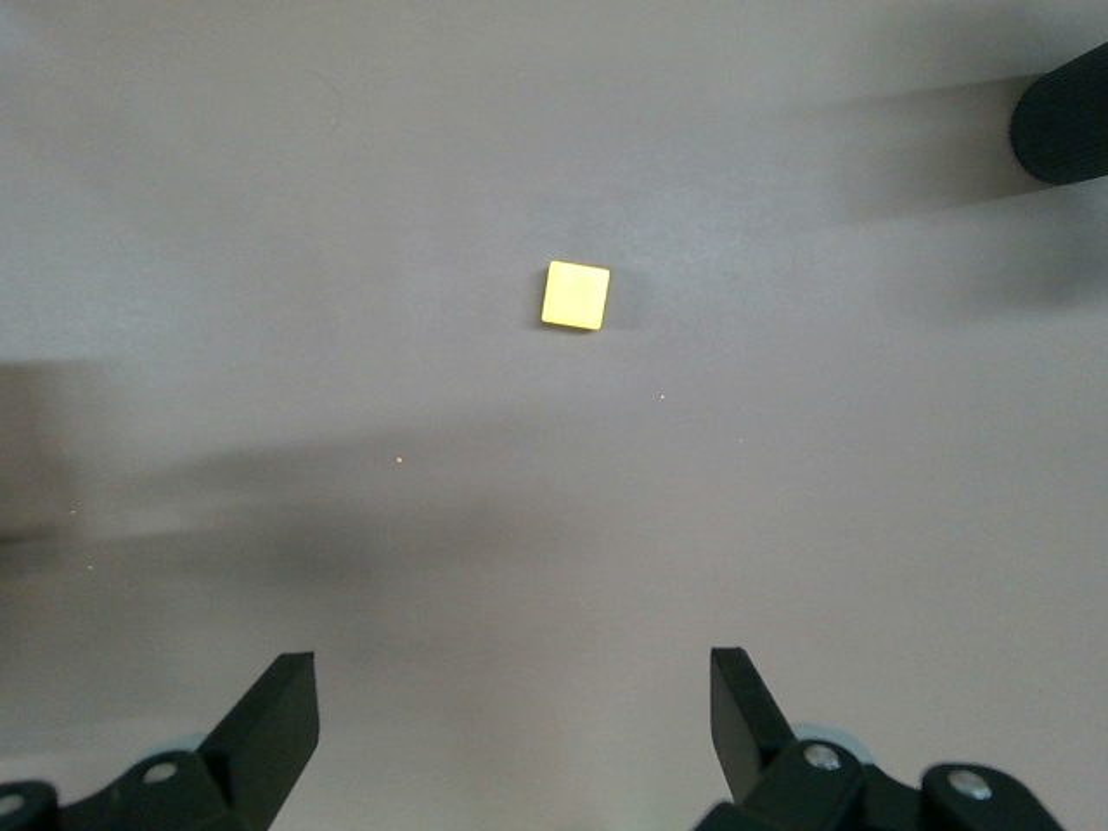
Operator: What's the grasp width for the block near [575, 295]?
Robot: 0.050 metres
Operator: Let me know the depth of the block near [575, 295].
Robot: 0.540 metres
